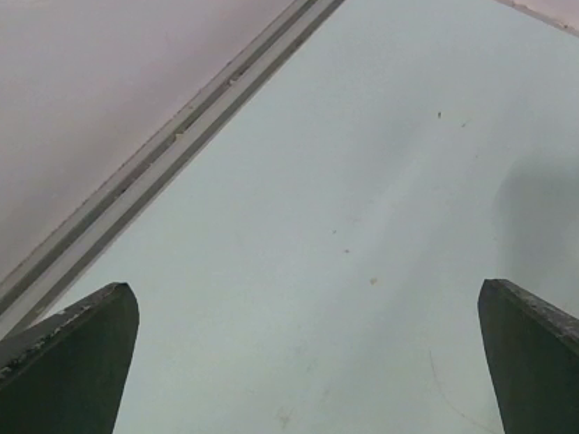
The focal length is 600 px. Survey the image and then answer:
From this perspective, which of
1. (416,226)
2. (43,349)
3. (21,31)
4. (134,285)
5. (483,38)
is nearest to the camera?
(43,349)

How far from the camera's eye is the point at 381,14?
22.68 inches

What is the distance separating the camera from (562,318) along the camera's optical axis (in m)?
0.111

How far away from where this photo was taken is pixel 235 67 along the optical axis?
0.581 metres

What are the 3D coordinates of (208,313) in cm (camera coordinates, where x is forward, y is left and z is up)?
(40.3, 5.4, -6.4)

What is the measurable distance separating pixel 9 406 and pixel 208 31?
482 millimetres

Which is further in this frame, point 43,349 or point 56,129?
point 56,129

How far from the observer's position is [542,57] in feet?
1.824

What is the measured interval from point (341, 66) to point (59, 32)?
0.794ft

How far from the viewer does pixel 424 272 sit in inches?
16.84

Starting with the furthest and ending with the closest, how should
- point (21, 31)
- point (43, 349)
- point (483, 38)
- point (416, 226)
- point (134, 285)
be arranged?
point (483, 38) → point (416, 226) → point (134, 285) → point (21, 31) → point (43, 349)

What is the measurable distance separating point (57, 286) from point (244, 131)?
18.4cm

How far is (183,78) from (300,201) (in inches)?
6.61

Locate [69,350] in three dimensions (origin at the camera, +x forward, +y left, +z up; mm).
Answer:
(110, 40, -24)

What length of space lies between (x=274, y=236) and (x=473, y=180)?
0.551ft

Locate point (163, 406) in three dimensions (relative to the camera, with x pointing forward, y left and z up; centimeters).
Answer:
(36.9, 7.6, -11.6)

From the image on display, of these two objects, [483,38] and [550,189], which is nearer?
[550,189]

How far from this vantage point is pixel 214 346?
392 millimetres

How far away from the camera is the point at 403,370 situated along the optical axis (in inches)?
15.31

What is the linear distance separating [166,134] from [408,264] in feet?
0.803

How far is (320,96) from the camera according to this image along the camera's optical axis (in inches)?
20.22

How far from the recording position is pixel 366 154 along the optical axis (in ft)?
1.582

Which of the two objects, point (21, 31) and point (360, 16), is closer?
point (21, 31)
